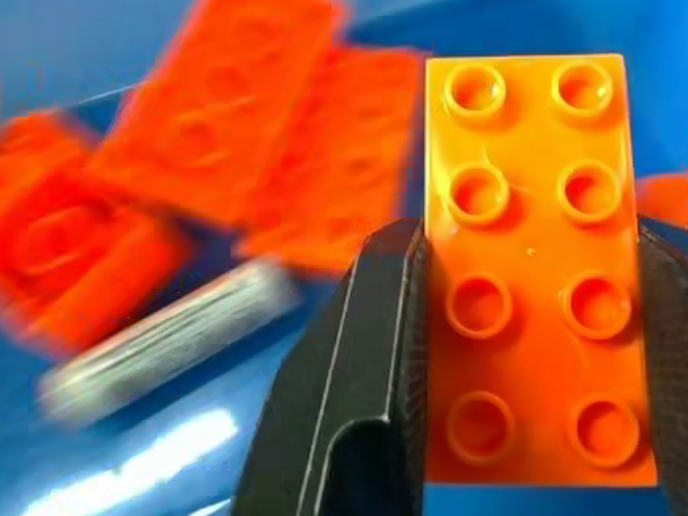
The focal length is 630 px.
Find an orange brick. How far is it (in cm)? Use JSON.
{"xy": [535, 264], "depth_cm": 8.6}
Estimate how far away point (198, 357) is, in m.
0.13
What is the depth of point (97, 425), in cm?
13.1
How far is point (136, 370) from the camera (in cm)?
12.5
